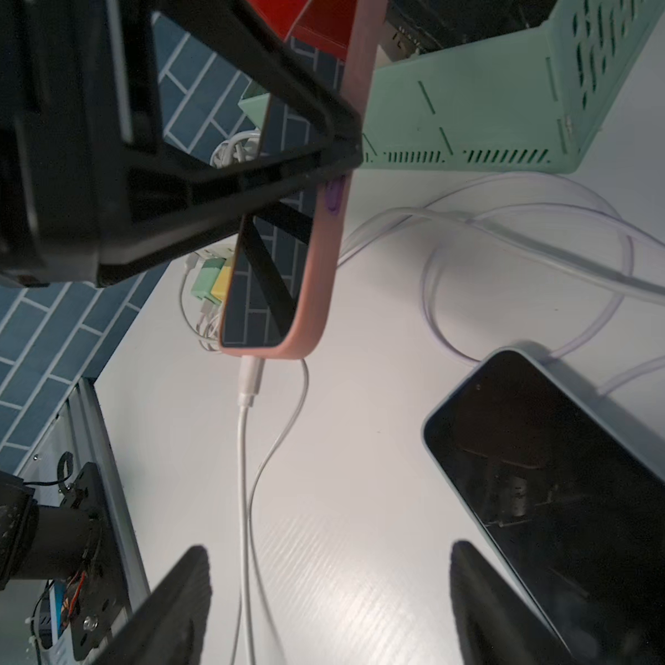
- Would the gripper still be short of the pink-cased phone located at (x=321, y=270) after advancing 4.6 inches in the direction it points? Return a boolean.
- False
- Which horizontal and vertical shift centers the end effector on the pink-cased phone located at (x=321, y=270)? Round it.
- Left: 0 inches; up: 2 inches.
